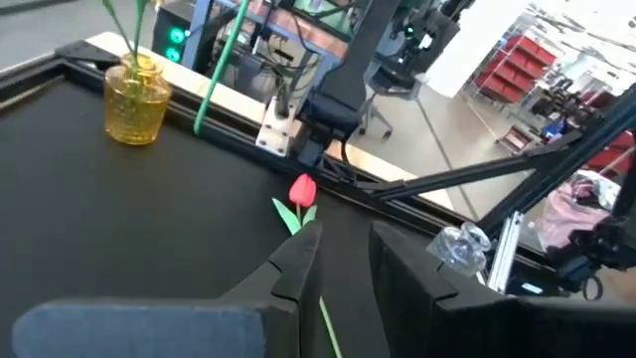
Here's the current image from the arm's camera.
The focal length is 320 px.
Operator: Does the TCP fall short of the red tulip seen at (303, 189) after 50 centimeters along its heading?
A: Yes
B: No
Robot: B
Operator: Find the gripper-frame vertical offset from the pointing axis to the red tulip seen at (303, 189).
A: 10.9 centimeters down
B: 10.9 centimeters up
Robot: A
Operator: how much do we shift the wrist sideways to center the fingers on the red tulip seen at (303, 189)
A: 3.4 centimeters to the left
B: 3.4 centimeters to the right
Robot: A
